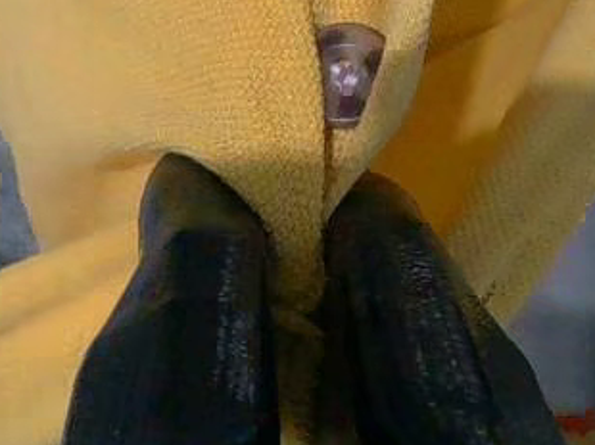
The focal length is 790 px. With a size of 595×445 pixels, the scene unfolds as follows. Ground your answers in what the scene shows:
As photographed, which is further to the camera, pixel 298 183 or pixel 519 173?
pixel 519 173

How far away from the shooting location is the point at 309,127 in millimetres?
80

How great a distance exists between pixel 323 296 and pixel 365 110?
0.063 ft

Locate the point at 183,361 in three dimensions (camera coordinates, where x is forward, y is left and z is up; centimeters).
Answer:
(6.4, 0.9, -1.1)

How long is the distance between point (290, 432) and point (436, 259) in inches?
0.87

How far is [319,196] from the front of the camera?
80 millimetres

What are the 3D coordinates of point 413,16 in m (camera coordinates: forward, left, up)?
(0.084, -0.012, 0.022)

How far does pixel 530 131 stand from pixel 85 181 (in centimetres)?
6.2

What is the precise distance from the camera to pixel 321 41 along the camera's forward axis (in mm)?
82

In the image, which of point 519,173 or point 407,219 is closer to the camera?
point 407,219

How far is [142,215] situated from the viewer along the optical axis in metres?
0.079

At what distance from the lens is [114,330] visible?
6.7 cm

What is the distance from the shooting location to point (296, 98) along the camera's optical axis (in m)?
0.080

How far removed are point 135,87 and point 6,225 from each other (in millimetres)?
683

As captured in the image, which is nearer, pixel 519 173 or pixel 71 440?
pixel 71 440

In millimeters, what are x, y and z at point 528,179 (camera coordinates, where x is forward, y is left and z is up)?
(103, -29, 6)

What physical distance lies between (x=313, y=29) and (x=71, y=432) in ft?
0.152

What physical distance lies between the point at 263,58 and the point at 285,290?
0.024m

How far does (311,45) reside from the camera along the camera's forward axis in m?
0.081

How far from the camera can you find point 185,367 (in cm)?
6.4

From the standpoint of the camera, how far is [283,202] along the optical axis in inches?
3.17
